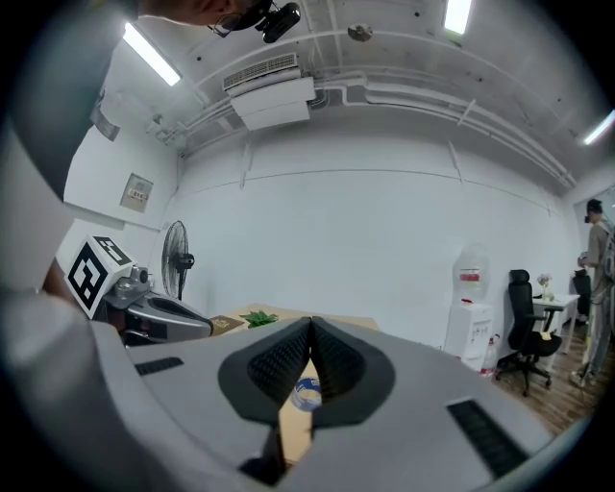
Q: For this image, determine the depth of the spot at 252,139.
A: 1.80 m
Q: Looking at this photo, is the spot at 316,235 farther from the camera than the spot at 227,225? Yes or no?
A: no
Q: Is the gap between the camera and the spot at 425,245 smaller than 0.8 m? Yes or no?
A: no
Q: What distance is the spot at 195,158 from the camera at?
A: 2.18 m
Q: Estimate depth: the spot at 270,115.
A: 1.38 m
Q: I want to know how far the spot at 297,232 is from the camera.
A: 1.40 m
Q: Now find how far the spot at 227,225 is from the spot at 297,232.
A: 0.93 m
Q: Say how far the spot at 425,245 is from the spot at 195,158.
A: 3.89 m
